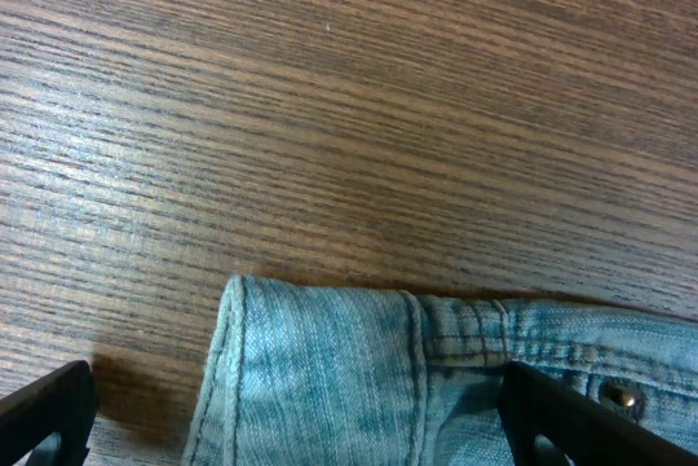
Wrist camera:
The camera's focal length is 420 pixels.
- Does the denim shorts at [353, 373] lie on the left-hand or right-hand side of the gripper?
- right
